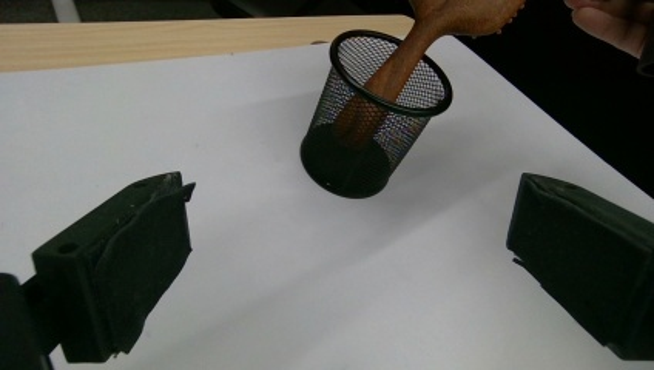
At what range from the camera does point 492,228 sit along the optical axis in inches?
12.05

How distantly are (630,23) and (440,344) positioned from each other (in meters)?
0.26

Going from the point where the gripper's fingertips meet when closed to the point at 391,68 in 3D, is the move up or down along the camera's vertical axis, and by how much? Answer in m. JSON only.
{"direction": "up", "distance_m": 0.083}

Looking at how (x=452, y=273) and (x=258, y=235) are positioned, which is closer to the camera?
(x=258, y=235)

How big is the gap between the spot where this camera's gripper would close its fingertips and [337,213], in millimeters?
153

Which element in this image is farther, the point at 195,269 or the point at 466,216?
the point at 466,216

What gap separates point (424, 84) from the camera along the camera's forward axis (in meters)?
0.25

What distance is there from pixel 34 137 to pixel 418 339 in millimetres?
292

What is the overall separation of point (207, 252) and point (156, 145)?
0.10 metres

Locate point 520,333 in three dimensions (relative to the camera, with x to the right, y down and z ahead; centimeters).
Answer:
(14.4, 11.1, 24.8)

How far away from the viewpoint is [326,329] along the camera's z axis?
208mm

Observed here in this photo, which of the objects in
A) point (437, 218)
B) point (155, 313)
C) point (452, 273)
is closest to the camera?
point (155, 313)

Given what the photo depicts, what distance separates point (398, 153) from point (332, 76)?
72 mm

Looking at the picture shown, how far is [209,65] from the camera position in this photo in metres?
0.33

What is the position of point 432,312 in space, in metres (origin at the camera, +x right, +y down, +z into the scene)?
(0.075, 0.090, 0.236)

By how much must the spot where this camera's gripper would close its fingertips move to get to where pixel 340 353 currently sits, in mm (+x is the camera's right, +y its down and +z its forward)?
(-2, 100, 89)

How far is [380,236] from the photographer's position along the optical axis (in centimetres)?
26.3

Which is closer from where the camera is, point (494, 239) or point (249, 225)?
point (249, 225)

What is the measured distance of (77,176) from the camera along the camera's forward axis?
0.22 metres

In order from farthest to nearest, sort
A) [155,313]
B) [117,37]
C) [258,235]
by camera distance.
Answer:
[117,37] > [258,235] > [155,313]

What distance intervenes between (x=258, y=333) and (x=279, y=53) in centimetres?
29.6

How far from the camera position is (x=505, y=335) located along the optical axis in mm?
243

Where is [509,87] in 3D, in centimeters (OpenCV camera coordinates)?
(27.8, -14.9, 50.6)

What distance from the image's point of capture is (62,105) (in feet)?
0.81

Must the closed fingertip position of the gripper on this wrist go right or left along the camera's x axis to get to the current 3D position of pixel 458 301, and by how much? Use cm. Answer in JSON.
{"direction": "right", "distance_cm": 8.8}

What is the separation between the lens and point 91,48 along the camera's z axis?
32.2cm

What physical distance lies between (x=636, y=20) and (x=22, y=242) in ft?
1.35
